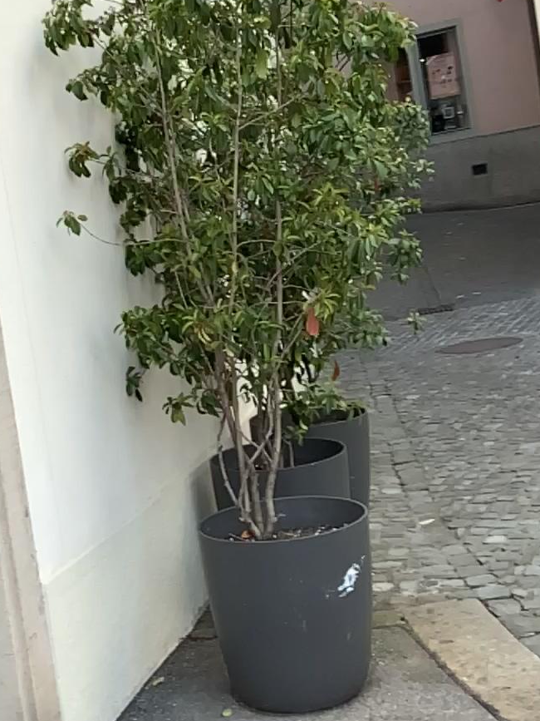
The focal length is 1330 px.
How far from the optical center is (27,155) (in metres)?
4.00

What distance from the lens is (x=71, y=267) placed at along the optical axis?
13.7ft

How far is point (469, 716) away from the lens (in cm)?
387

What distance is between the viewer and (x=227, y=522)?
4.26 meters

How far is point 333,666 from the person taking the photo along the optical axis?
4018 millimetres

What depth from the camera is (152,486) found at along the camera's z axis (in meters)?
4.76

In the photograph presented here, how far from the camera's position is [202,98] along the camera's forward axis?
4.34 metres

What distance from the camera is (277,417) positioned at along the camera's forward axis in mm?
4325

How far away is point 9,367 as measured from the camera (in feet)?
12.0

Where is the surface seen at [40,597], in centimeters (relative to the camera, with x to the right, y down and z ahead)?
(-64, 66, 373)

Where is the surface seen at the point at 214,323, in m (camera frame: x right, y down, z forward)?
(-0.18, -0.12, 4.31)
